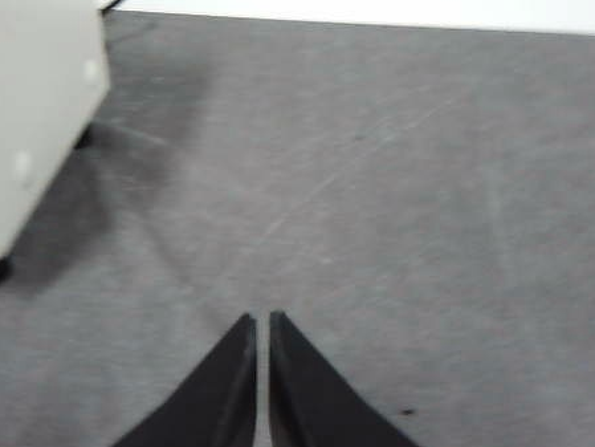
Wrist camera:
1. The spot at <142, 341>: less than 18 centimetres from camera? Return a boolean.
False
2. The spot at <204, 185>: less than 90 centimetres from camera? Return a boolean.
True
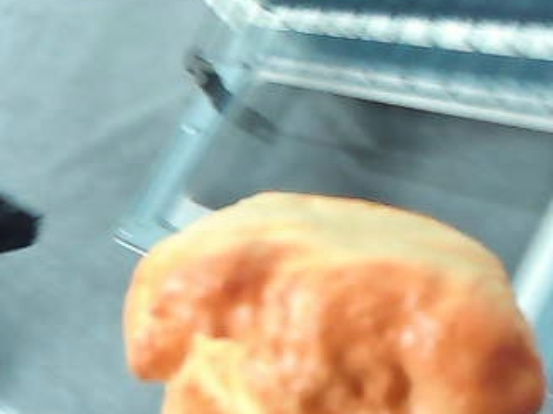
3. The spot at <307, 325>: less than 20 centimetres from camera? Return a boolean.
True
4. The spot at <164, 275>: less than 6 centimetres from camera? Return a boolean.
False
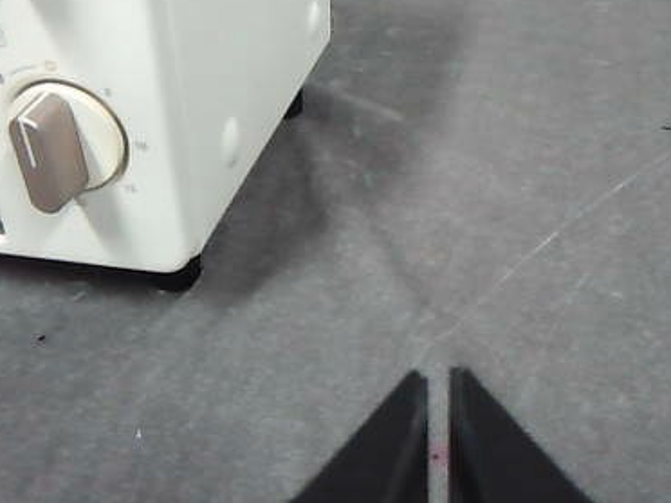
5. The spot at <666, 71>: less than 20 centimetres from camera? Return a boolean.
False
6. The spot at <576, 247>: less than 40 centimetres from camera? Return a boolean.
True
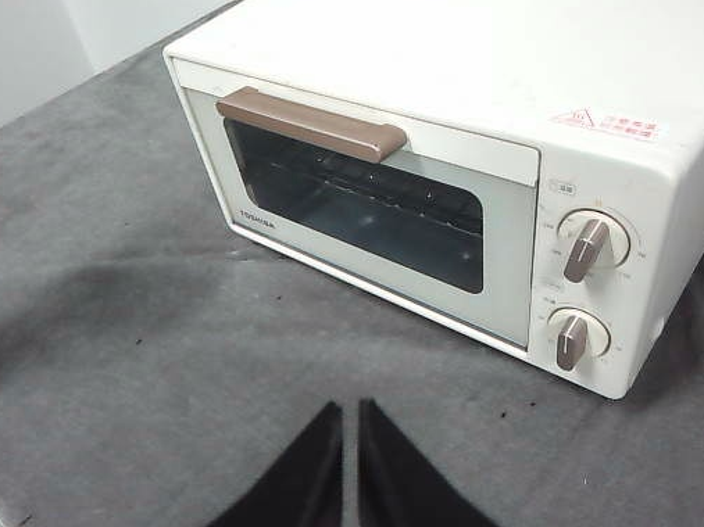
7. The oven at <475, 149>: less than 60 centimetres from camera? Return a boolean.
True
8. The spot at <325, 488>: less than 3.9 centimetres from camera? Return a boolean.
False
